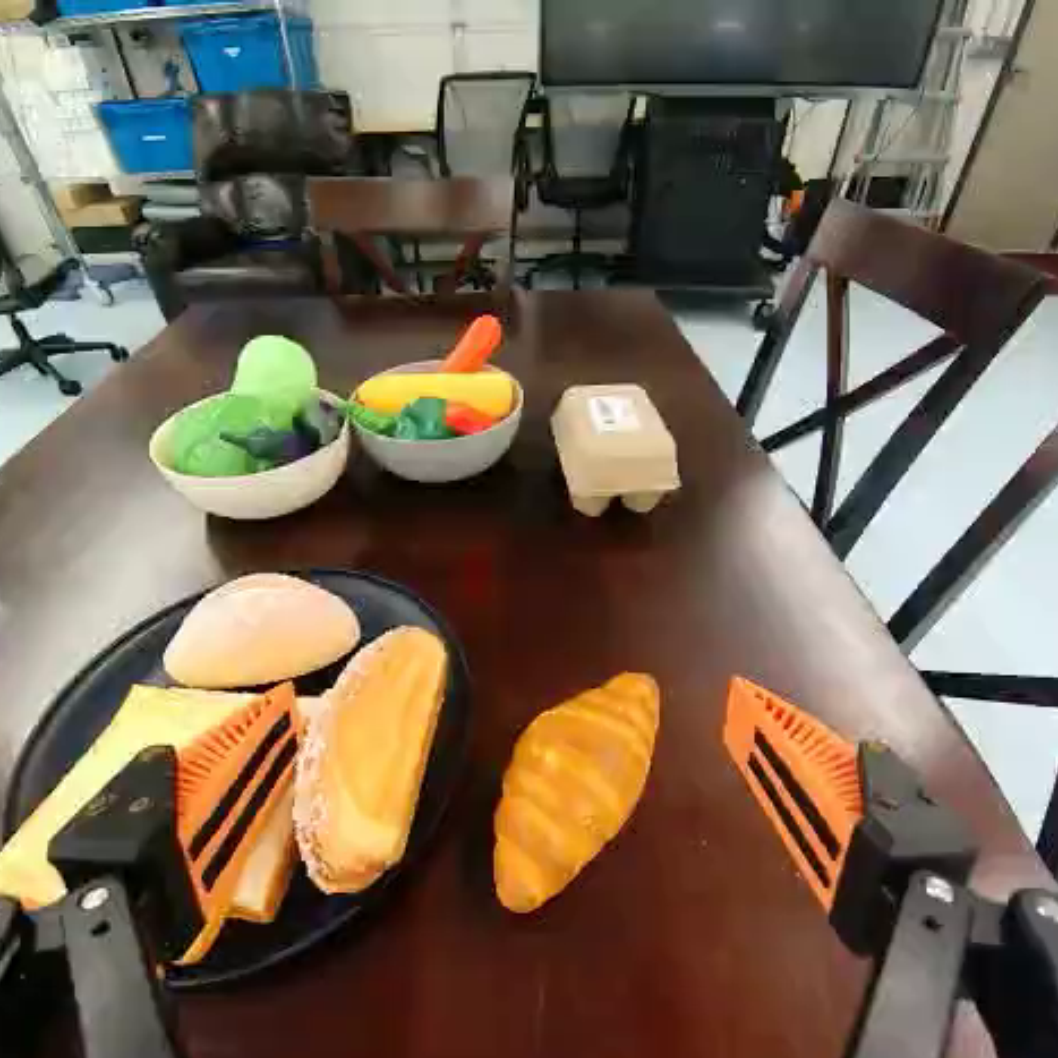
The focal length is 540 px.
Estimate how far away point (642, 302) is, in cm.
89.2
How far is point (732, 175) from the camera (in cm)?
252.7
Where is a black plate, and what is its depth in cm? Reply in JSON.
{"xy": [248, 950], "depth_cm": 24.0}
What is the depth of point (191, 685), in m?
0.32
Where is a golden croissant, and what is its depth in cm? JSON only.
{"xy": [574, 780], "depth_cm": 26.2}
